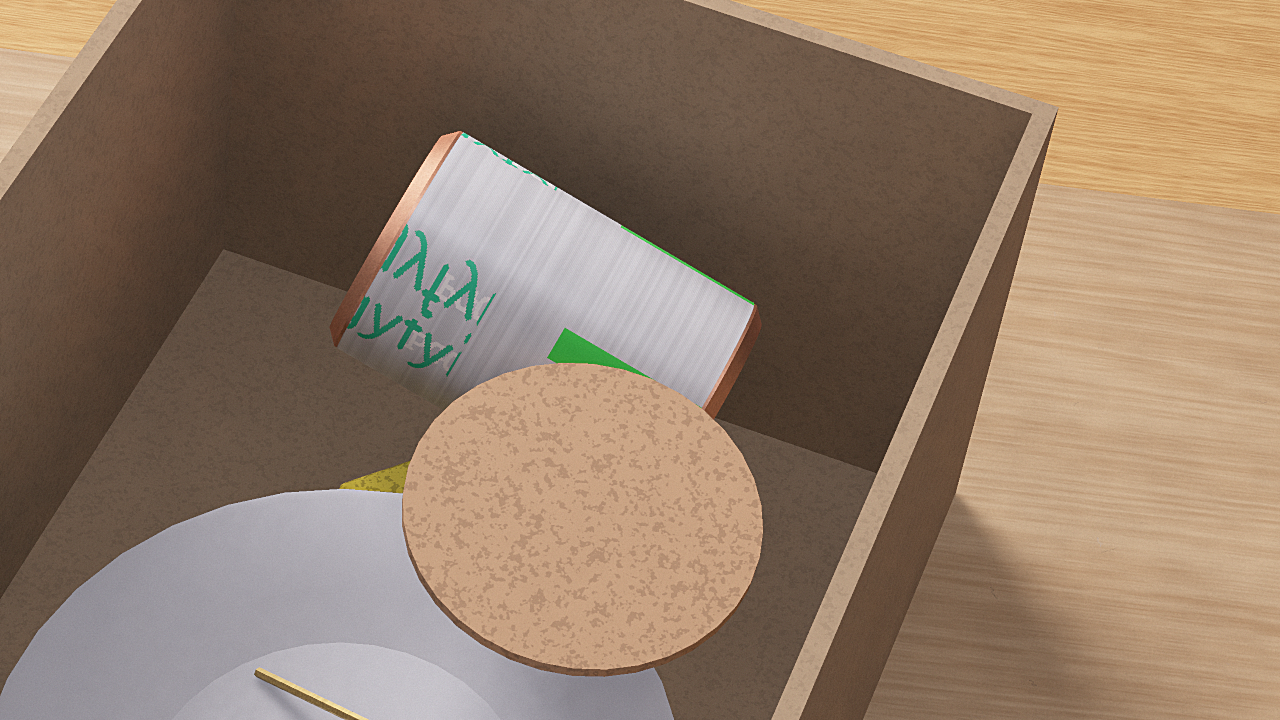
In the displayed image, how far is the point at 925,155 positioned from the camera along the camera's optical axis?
1.125 metres

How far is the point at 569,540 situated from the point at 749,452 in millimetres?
175

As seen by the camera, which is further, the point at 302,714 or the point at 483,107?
the point at 483,107

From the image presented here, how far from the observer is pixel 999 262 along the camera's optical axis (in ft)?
3.544

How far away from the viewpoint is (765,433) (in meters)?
1.229

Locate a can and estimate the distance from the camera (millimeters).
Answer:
(530, 289), 1097 millimeters

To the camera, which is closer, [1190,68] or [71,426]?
[71,426]

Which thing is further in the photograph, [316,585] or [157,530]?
[157,530]

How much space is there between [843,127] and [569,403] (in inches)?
4.80

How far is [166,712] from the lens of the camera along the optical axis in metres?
1.076

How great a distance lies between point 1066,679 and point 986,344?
0.375ft

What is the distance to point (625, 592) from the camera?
1052mm

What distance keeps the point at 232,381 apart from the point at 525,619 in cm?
21.2

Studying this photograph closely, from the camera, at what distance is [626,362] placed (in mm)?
1098

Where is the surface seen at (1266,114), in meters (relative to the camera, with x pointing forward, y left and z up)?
(2.411, -0.396, 0.155)

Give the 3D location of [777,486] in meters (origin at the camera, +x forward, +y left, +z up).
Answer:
(1.215, -0.044, -0.040)

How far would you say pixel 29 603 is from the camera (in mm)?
1148

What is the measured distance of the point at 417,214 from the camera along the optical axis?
3.595 feet
